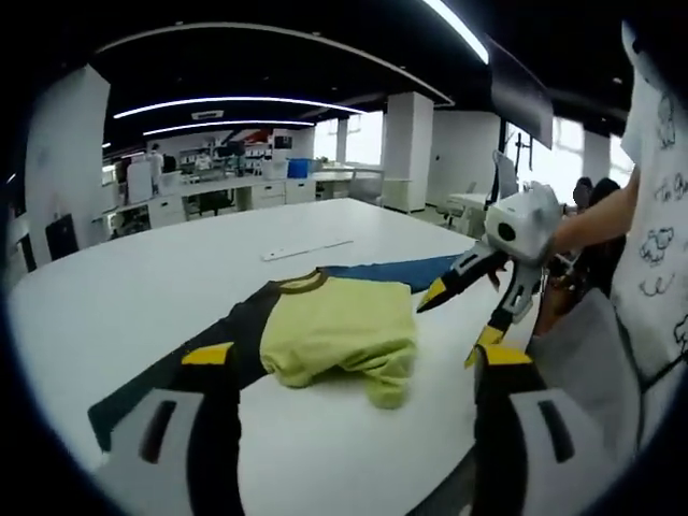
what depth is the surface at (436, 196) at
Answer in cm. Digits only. 518.8
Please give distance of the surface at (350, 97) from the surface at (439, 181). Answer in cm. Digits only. 303.3
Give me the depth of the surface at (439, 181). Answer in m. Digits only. 5.048
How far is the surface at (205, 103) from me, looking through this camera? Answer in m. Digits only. 3.757
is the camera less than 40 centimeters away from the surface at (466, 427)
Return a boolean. True
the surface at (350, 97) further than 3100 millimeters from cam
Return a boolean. True
